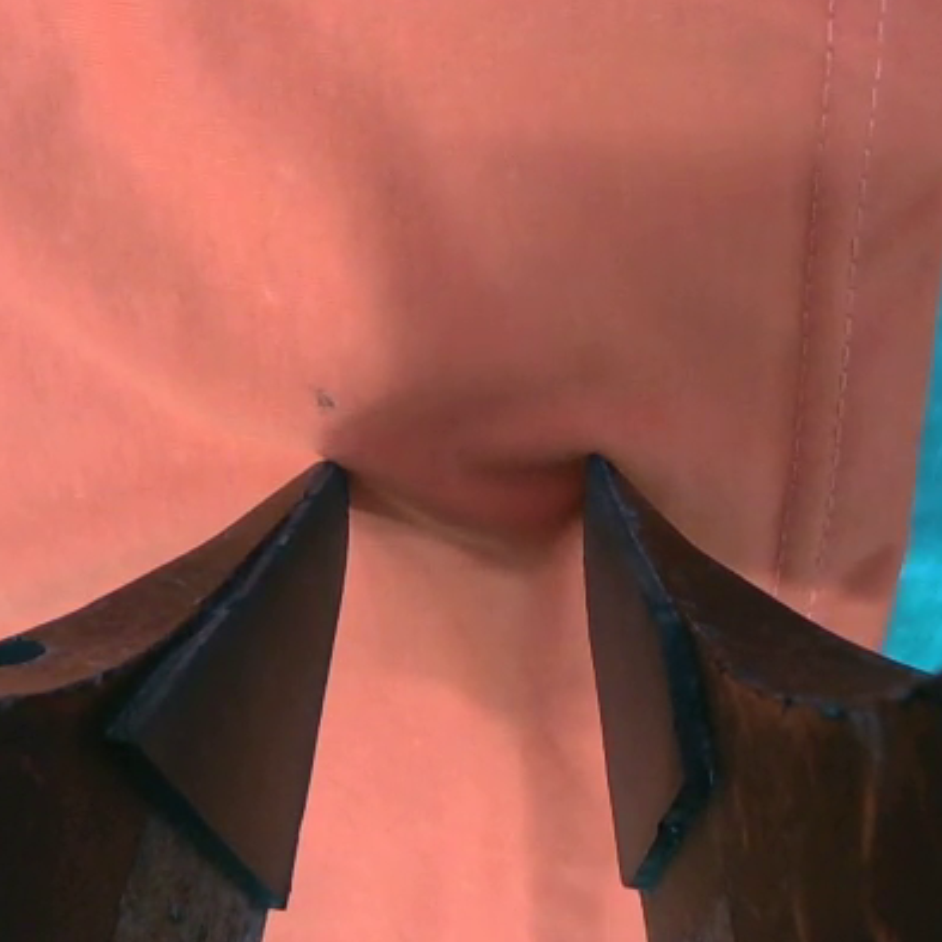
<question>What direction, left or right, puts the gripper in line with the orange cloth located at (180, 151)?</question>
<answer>Left.</answer>
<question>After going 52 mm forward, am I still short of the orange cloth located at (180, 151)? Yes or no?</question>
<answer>No.</answer>
